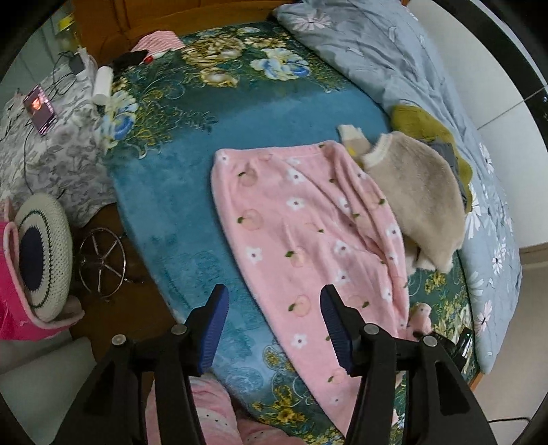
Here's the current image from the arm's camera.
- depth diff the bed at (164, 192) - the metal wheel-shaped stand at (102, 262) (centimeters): -23
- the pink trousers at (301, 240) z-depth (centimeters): 40
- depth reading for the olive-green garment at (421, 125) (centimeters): 48
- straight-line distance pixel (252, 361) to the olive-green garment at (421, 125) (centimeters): 79
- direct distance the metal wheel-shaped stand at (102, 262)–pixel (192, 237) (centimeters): 56
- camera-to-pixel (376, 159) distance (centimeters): 44
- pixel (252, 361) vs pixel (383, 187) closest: pixel (252, 361)
